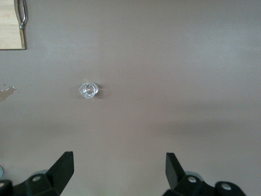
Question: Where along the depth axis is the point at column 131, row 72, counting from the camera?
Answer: It's about 0.537 m away.

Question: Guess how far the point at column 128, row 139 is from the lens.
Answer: 0.584 m or so.

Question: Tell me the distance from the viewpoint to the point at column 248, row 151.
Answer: Looks like 0.590 m.

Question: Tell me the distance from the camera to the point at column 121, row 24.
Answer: The camera is 0.509 m from the point at column 121, row 24.

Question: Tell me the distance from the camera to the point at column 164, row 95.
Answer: Looks like 0.552 m.

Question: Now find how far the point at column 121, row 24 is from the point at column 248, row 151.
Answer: Just about 0.649 m.

